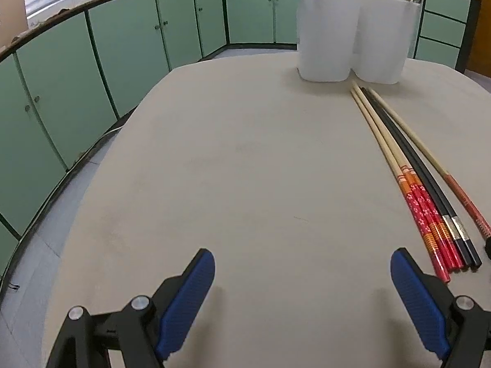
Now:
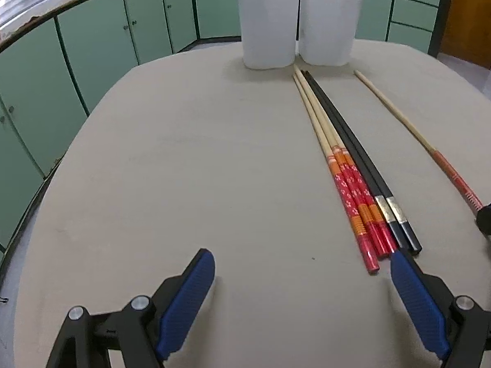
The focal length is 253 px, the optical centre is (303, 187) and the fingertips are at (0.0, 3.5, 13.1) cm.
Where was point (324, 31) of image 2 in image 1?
[379, 49]
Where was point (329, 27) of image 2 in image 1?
[384, 45]
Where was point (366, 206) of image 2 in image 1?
[436, 224]
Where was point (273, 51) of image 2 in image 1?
[330, 65]
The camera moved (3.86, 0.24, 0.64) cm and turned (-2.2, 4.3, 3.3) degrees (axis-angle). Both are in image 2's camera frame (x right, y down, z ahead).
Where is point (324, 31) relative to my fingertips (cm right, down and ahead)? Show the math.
Same point in image 1: (379, 49)
Lens distortion: too large to triangulate
Depth by eye ≈ 26.1 cm
Right of the camera ≈ 2.4 cm
Down from the camera ≈ -18.7 cm
Offset = (right, down, depth) − fingertips = (2.4, -18.7, 26.1) − (0.0, 3.5, 13.1) = (2.4, -22.2, 13.0) cm
If I closed now, would that point be between the fingertips? no
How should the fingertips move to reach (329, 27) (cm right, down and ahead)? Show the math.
Same point in image 1: (384, 45)
Lens distortion: too large to triangulate
Depth by eye ≈ 25.7 cm
Right of the camera ≈ 3.1 cm
Down from the camera ≈ -19.1 cm
Offset = (right, down, depth) − fingertips = (3.1, -19.1, 25.7) − (0.0, 3.5, 13.1) = (3.1, -22.6, 12.6) cm
If I closed now, would that point be between the fingertips? no
